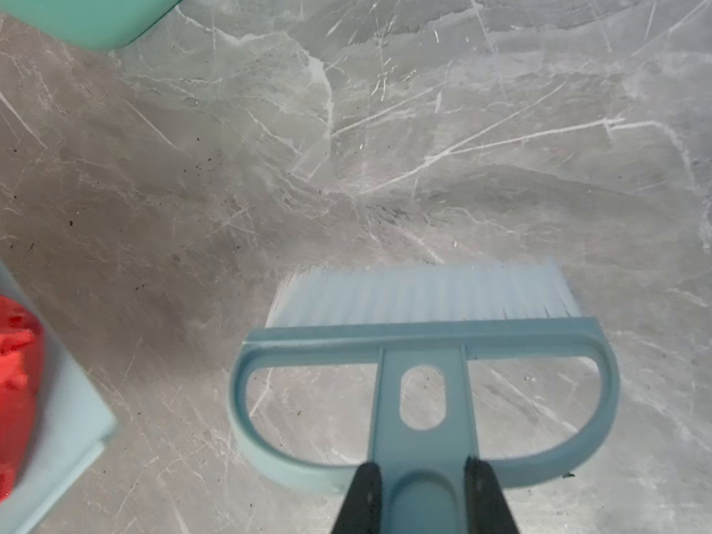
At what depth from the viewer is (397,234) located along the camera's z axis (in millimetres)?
243

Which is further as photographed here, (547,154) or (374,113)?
(374,113)

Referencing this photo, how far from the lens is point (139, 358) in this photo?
0.312m

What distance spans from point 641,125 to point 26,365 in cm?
25.5

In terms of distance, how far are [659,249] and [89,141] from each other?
1.224 ft

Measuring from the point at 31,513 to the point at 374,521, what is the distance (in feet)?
0.498

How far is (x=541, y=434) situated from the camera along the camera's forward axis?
0.663ft

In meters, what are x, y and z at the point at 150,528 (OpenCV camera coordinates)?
(-0.113, 0.137, 0.294)

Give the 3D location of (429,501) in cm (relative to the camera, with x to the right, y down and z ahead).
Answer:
(1.4, 3.9, 8.5)

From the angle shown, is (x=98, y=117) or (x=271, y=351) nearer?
(x=271, y=351)

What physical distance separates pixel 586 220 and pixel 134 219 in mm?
282

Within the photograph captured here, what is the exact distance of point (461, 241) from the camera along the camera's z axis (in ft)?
0.743

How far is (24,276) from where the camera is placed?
36.8cm

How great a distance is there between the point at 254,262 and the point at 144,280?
82 mm

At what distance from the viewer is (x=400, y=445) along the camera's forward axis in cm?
9.7

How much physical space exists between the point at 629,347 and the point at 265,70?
0.254m

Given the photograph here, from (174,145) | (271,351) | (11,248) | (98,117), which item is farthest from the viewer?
(11,248)

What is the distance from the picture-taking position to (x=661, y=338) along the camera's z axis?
0.596ft

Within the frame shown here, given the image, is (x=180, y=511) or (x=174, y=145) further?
(x=174, y=145)

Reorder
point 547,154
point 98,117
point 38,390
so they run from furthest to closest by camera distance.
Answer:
1. point 98,117
2. point 547,154
3. point 38,390

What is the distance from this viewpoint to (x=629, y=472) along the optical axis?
185 millimetres

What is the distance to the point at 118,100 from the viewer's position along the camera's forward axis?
0.348 meters

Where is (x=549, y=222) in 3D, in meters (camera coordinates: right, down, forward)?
(0.093, -0.020, 0.208)
